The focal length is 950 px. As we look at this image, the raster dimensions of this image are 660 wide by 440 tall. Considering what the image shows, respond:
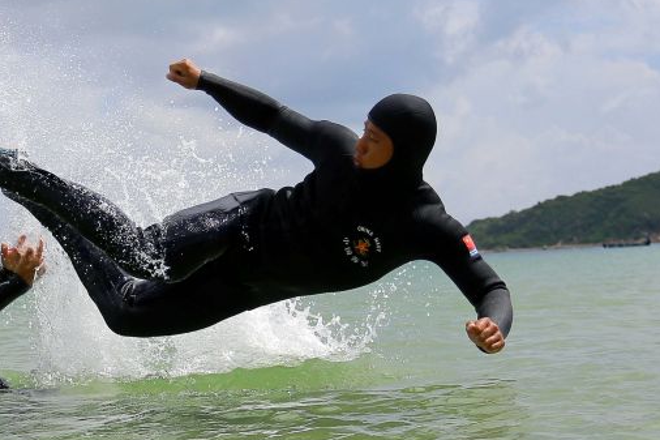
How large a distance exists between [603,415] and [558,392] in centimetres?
119

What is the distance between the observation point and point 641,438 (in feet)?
19.7

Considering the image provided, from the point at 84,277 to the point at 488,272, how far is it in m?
3.26

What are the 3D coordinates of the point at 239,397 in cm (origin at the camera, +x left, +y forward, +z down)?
(81, 840, 158)

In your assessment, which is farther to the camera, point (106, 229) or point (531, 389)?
point (531, 389)

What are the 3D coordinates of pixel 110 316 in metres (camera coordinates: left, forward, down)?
(1.72, 7.34, 0.76)

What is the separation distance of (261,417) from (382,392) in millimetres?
1566

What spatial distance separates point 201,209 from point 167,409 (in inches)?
72.4

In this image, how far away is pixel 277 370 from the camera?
413 inches

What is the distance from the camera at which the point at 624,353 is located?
10.8 meters

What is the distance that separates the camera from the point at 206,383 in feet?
31.7

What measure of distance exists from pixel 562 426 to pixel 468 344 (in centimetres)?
701

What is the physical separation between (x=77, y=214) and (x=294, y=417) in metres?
2.19

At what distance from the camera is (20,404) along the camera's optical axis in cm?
787

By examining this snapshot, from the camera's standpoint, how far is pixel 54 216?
746cm

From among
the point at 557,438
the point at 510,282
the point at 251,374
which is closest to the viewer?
the point at 557,438

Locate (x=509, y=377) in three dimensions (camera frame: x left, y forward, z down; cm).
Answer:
(-168, 906, 149)

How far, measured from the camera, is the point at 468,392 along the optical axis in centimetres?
819

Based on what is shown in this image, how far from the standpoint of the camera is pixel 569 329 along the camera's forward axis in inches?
568

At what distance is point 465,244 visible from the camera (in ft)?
21.1

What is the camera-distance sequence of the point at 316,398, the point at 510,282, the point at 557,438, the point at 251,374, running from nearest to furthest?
the point at 557,438 → the point at 316,398 → the point at 251,374 → the point at 510,282

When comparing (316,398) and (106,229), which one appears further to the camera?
(316,398)

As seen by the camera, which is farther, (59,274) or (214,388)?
(59,274)
